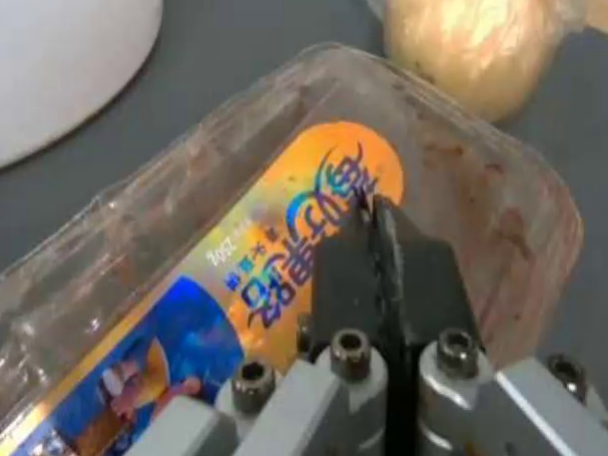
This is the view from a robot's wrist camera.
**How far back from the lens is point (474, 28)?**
About 0.198 m from the camera.

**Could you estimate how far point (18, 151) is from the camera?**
It's roughly 0.194 m from the lens.

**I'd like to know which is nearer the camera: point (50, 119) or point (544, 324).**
Point (544, 324), I think.

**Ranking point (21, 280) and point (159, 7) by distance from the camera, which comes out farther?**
Point (159, 7) lies farther out.

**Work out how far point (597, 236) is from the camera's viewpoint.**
That's 0.181 m.

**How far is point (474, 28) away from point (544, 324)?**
roughly 0.096 m

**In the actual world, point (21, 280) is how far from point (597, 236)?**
It comes to 0.207 m.

